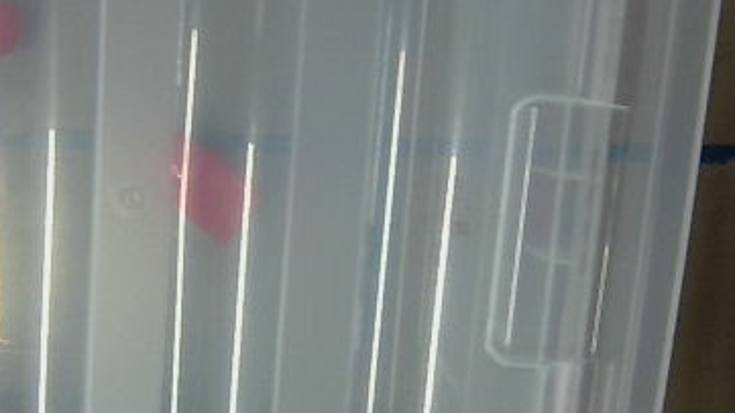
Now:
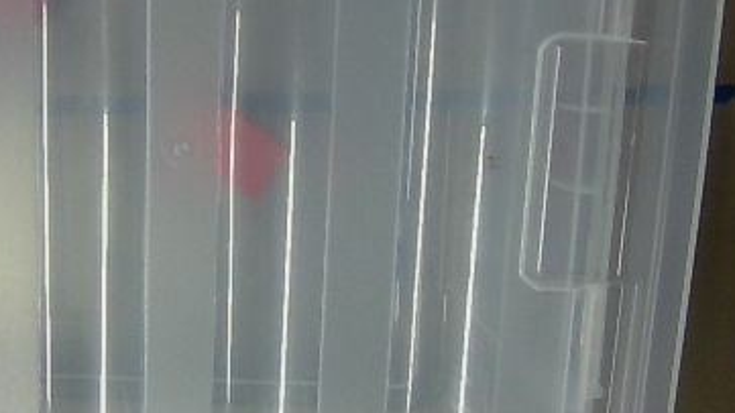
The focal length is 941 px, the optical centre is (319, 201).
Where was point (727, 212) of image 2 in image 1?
[722, 277]
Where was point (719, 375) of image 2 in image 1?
out of view
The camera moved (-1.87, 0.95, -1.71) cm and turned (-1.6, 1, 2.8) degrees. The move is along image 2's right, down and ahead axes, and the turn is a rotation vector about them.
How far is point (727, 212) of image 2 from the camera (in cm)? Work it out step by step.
In image 1: (722, 277)
Lens distortion: small
Corrected for the turn = (722, 277) rotated by (1.6, -1, -2.8) degrees = (705, 231)
Shift in x = 705 − 727 = -22 px
Pixels from centre = 705 − 319 = 386 px
Depth = (focal length × move right − pixels from centre × move ahead) ÷ shift = (941 × (-1.87) − 386 × (-1.71)) ÷ (-22) = (-1759.67 − (-660.06)) ÷ (-22) = -1099.61 ÷ (-22) = 50.0 cm
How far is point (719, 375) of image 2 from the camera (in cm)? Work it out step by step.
In image 1: out of view, so can't triangulate
Depth by eye ≈ 51.4 cm
